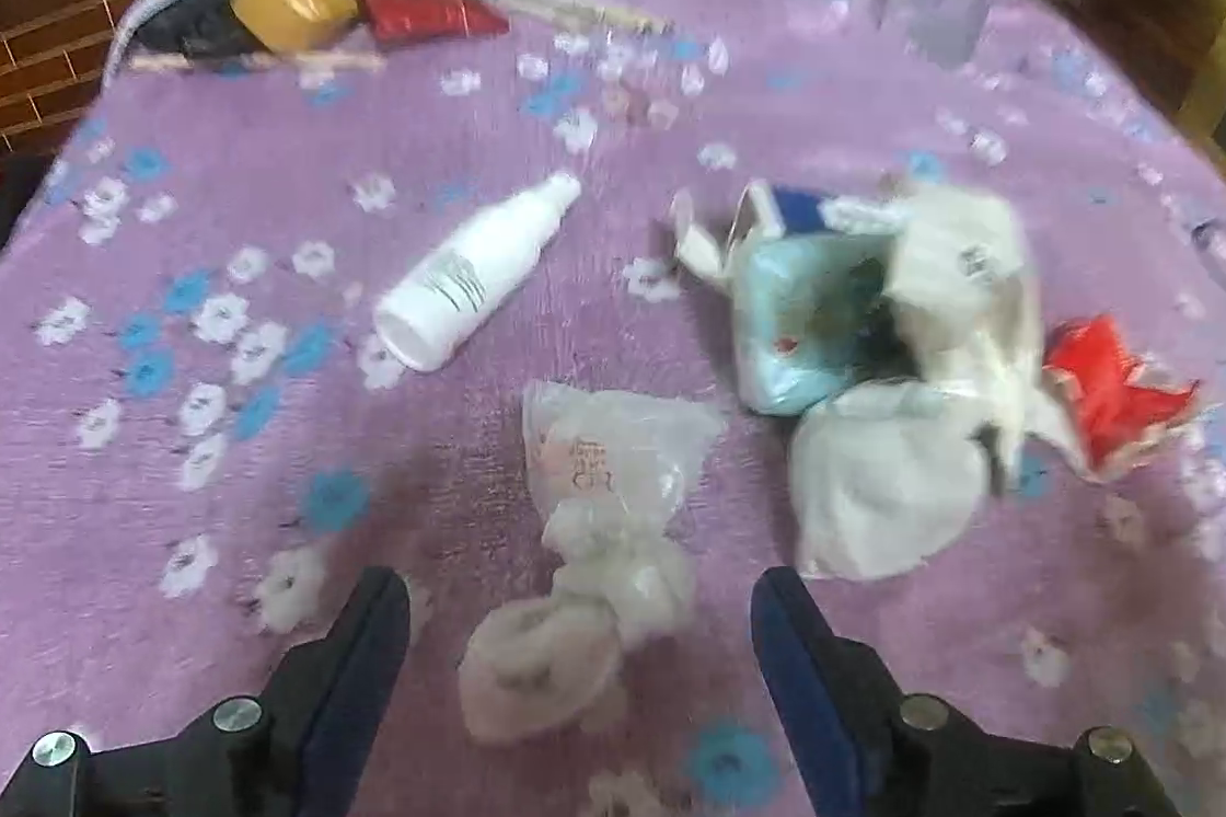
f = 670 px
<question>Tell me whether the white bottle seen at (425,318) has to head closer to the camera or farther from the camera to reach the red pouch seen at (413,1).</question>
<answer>farther</answer>
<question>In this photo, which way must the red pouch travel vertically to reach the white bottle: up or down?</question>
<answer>down</answer>
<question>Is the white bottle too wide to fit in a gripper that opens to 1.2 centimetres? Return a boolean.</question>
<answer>true</answer>
